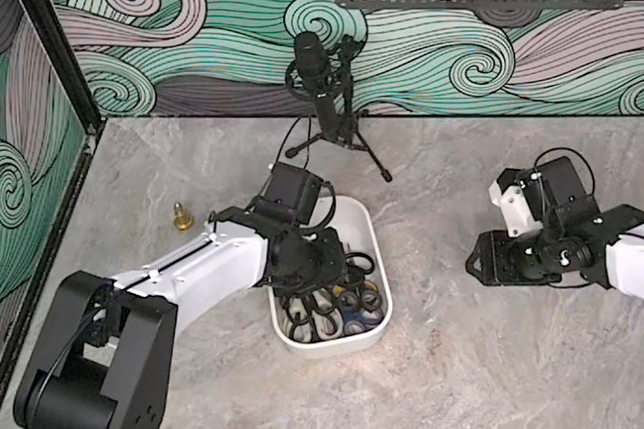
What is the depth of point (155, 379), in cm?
50.0
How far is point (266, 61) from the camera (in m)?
1.204
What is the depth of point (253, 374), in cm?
92.4
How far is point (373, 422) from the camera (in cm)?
88.2
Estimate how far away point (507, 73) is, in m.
1.215
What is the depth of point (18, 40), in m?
1.047
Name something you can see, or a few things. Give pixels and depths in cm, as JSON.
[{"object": "black microphone on tripod", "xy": [322, 67], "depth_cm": 98.2}]
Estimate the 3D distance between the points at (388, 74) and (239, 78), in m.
0.274
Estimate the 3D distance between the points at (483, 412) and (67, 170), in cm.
83.1
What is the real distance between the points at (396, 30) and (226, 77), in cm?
32.9
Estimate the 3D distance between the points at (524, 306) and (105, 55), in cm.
82.4
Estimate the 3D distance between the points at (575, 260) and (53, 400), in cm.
47.6
